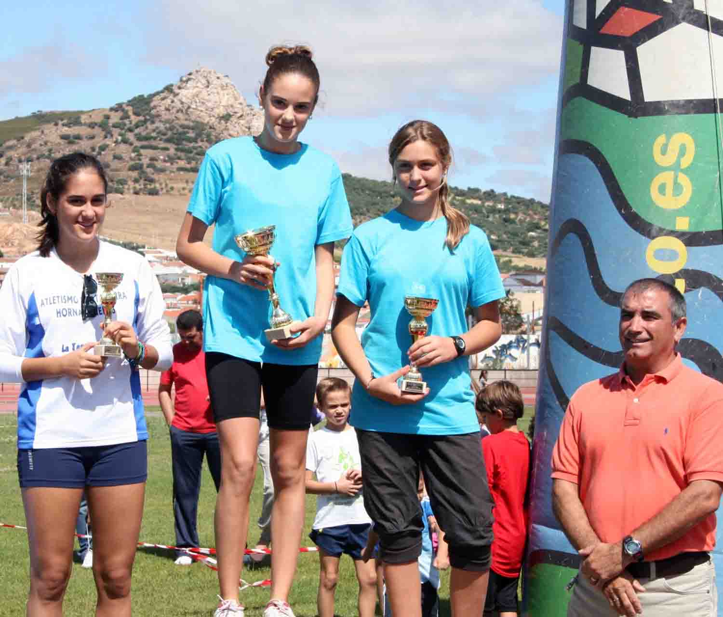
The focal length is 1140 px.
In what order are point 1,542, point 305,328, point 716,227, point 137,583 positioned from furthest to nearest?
point 1,542
point 137,583
point 716,227
point 305,328

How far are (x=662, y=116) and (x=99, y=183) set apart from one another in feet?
9.27

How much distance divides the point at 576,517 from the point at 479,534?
54 cm

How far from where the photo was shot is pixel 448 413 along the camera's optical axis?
14.9 ft

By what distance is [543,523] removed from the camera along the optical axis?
5.93m

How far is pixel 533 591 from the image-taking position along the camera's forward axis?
19.6 feet

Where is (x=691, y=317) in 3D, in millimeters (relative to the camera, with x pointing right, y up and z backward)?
(1624, -43, -5617)

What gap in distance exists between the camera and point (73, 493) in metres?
4.22

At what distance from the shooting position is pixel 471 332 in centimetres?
461

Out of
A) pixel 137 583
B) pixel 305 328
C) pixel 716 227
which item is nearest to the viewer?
pixel 305 328

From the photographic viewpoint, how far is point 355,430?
182 inches

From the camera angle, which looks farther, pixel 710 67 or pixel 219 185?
pixel 710 67

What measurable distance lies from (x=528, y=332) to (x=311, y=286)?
54.4 meters

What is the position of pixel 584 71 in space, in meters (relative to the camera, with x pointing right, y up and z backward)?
(1.16, 1.23, -5.95)

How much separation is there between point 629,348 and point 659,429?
1.09 ft

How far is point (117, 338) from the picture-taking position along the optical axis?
13.9ft

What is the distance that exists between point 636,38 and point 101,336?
3.10 m

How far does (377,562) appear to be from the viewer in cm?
673

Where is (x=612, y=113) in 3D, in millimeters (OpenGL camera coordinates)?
(1272, 987, -5773)

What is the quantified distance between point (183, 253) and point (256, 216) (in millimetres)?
345

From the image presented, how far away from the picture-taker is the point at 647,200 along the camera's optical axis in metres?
5.64

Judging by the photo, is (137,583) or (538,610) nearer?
(538,610)
